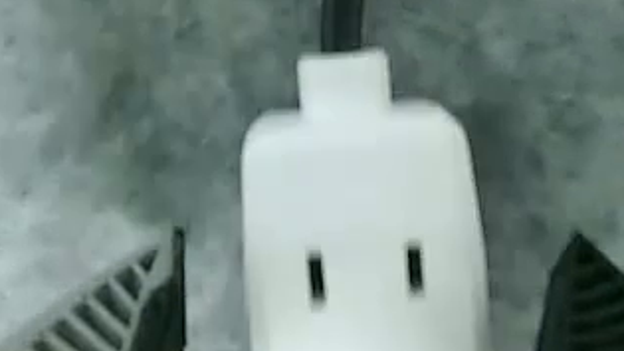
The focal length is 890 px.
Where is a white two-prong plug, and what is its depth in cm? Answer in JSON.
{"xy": [363, 236], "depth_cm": 10.6}
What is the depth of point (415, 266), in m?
0.106
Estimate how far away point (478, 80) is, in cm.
12.2
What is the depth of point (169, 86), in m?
0.124
